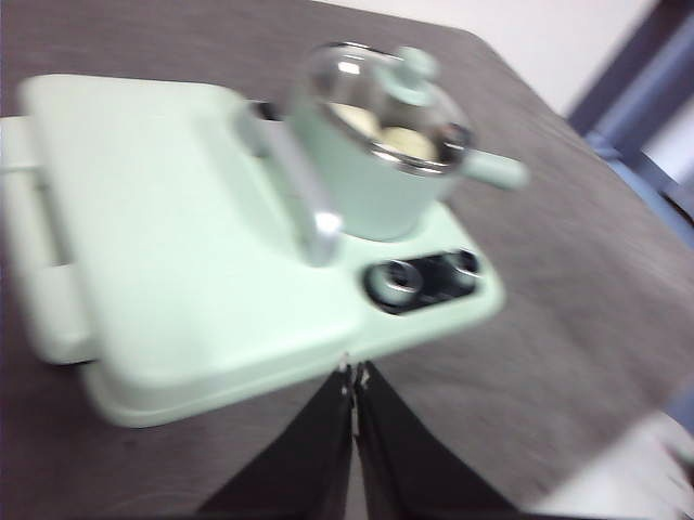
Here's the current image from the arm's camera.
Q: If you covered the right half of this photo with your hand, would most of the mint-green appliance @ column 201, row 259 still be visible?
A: Yes
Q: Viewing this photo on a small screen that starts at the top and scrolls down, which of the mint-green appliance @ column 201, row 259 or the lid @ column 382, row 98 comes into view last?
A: The mint-green appliance
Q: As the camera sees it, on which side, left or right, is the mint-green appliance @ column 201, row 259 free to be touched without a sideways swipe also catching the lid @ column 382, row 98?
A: Left
